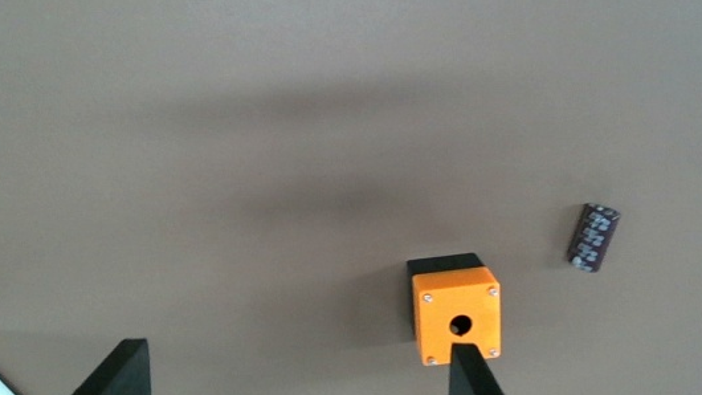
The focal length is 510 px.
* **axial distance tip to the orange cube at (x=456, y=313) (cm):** 28.3
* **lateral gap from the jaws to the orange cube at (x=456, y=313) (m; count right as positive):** 0.119
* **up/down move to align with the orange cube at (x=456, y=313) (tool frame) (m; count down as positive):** 0.103
